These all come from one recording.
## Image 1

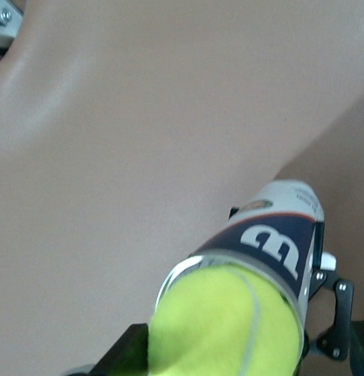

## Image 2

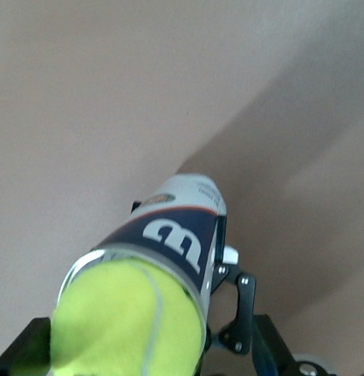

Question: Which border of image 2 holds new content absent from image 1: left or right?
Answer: Right

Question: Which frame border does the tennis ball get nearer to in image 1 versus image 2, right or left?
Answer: Right

